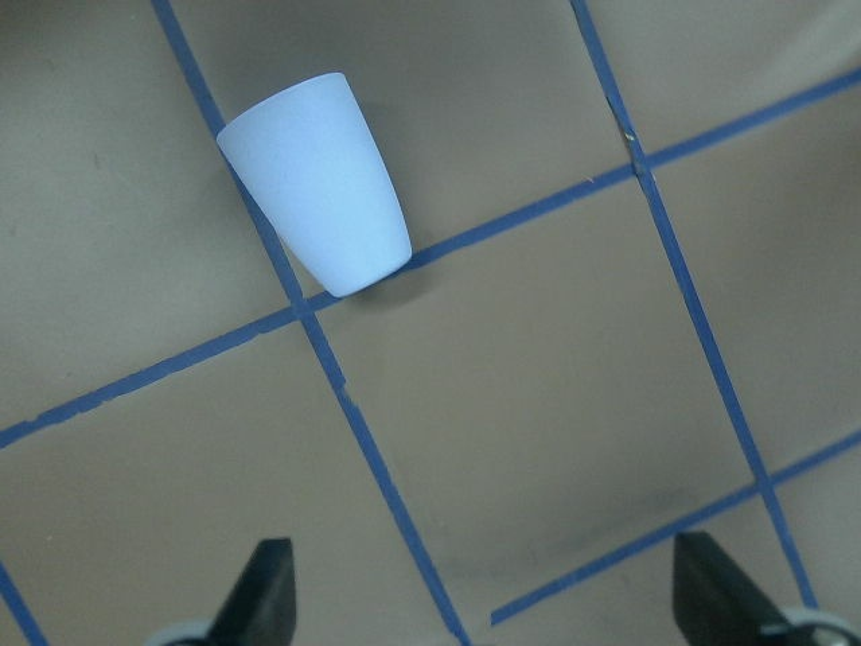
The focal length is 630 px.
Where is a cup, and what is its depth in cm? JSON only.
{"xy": [300, 148], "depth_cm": 31.6}
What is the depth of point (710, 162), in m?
0.418
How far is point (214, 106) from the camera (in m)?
0.379
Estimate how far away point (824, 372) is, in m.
0.441
